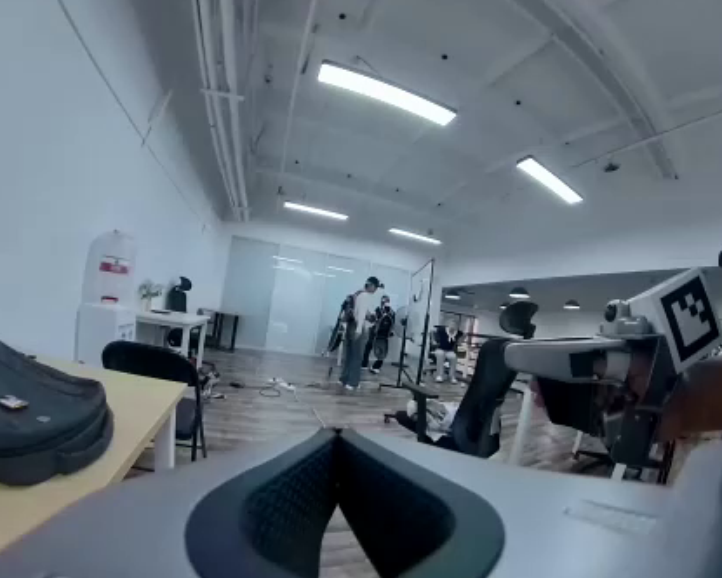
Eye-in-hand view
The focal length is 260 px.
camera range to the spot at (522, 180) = 3.40 m
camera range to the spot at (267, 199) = 4.43 m
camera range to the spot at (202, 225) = 3.13 m
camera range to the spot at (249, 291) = 4.26 m
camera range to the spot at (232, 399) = 2.10 m
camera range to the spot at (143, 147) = 1.39 m
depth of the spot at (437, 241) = 5.00 m
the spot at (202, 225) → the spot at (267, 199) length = 1.56 m
